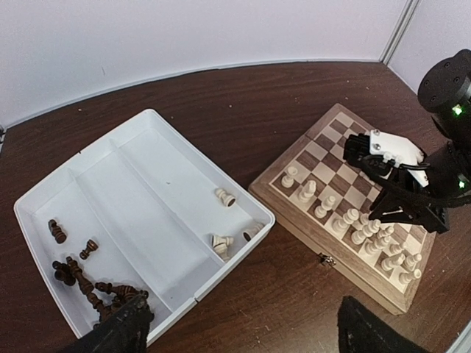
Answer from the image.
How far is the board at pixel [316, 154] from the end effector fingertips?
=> 0.325 meters
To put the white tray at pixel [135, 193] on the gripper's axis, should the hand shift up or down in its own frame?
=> Down
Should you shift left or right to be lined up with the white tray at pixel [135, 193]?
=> Left
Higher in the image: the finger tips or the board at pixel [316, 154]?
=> The board at pixel [316, 154]
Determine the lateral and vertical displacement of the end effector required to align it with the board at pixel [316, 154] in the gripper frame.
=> 0.114 meters to the right, then 0.028 meters down
